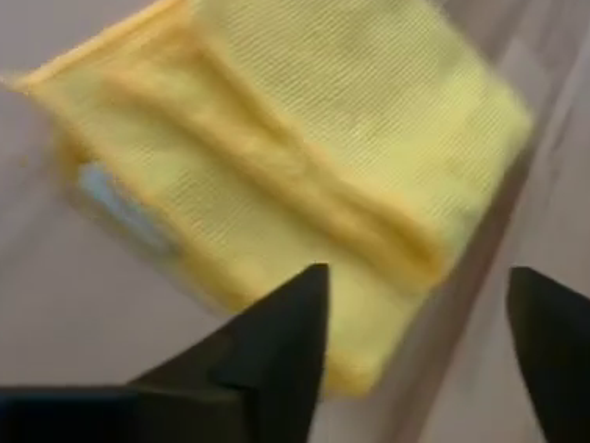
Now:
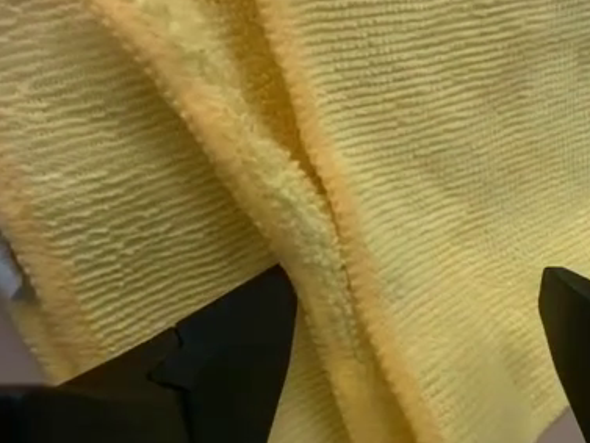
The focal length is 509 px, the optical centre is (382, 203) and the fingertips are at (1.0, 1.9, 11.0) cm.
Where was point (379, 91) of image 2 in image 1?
[289, 76]
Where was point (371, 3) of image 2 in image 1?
[261, 36]
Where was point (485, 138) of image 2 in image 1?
[361, 76]
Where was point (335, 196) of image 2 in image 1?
[291, 139]
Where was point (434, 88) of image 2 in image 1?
[317, 62]
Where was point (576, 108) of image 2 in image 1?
[405, 38]
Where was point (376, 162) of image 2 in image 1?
[306, 113]
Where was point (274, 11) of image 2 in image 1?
[218, 60]
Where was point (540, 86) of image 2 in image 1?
[376, 35]
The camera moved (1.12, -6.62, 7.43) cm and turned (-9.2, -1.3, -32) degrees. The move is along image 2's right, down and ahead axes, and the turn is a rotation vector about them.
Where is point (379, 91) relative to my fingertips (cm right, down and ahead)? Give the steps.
In image 1: (289, 76)
Lens distortion: small
With the camera's turn undone = (289, 76) rotated by (9.2, 1.3, 32) degrees = (404, -40)
Parallax in y = -40 - 91 = -131 px
Pixels from centre = -40 - 203 = -243 px
Depth = (focal length * move down - pixels from centre * move ahead) / parallax = (509 * (-6.62) - (-243) * 7.43) / (-131) = (-3369.58 - (-1805.49)) / (-131) = -1564.09 / (-131) = 11.9 cm
Right of the camera = (x - centre x) * depth / focal length = (379 - 382) * 11.9 / 509 = -0.1 cm
Down from the camera = (y - centre y) * depth / focal length = (91 - 203) * 11.9 / 509 = -2.6 cm
Offset = (right, down, depth) - fingertips = (-0.1, -2.6, 11.9) - (1.0, 1.9, 11.0) = (-1.1, -4.5, 0.9) cm
If I closed now, would that point be between the fingertips? no
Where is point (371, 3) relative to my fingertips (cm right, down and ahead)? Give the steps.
In image 1: (261, 36)
Lens distortion: small
With the camera's turn undone = (261, 36) rotated by (9.2, 1.3, 32) degrees = (402, -96)
Parallax in y = -96 - 3 = -99 px
Pixels from centre = -96 - 203 = -299 px
Depth = (focal length * move down - pixels from centre * move ahead) / parallax = (509 * (-6.62) - (-299) * 7.43) / (-99) = (-3369.58 - (-2221.57)) / (-99) = -1148.01 / (-99) = 11.6 cm
Right of the camera = (x - centre x) * depth / focal length = (371 - 382) * 11.6 / 509 = -0.3 cm
Down from the camera = (y - centre y) * depth / focal length = (3 - 203) * 11.6 / 509 = -4.6 cm
Offset = (right, down, depth) - fingertips = (-0.3, -4.6, 11.6) - (1.0, 1.9, 11.0) = (-1.3, -6.5, 0.6) cm
If I closed now, would that point be between the fingertips? no
